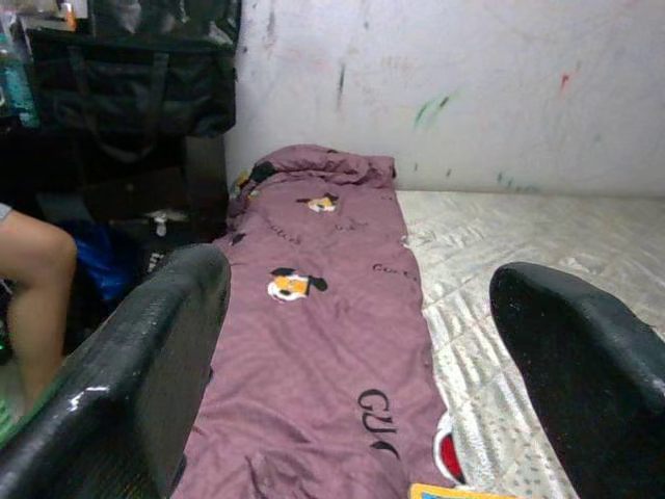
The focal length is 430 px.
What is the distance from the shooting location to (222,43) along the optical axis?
4.008 ft

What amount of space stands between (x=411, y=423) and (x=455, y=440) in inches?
2.31

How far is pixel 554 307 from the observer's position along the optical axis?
0.255 feet

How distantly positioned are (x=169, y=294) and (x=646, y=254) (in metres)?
1.28

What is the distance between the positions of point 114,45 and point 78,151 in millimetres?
288

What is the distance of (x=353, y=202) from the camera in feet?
4.07

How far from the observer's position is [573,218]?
1.27 metres

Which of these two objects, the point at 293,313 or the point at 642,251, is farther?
the point at 642,251

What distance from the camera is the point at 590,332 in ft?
0.22

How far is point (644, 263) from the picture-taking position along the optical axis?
3.304ft

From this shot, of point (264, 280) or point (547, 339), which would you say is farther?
point (264, 280)

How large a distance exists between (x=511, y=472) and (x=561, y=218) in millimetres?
964

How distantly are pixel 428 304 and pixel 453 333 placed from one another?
3.69 inches

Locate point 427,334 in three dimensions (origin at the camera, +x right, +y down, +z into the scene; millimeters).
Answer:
(155, 143, 705)

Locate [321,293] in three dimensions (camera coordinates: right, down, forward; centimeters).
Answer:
(-2.5, 8.6, 80.6)

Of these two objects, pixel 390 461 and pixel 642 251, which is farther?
pixel 642 251

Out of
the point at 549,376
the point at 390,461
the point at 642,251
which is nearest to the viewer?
the point at 549,376

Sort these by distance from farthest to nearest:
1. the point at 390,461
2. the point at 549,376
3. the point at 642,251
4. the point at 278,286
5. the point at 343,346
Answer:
1. the point at 642,251
2. the point at 278,286
3. the point at 343,346
4. the point at 390,461
5. the point at 549,376

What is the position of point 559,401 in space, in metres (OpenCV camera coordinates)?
(0.041, 0.028, 0.076)

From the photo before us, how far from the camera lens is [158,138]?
1.01 meters

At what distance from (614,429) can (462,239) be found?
3.554ft

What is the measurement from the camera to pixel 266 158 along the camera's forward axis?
54.69 inches

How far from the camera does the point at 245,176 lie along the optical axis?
1398 mm
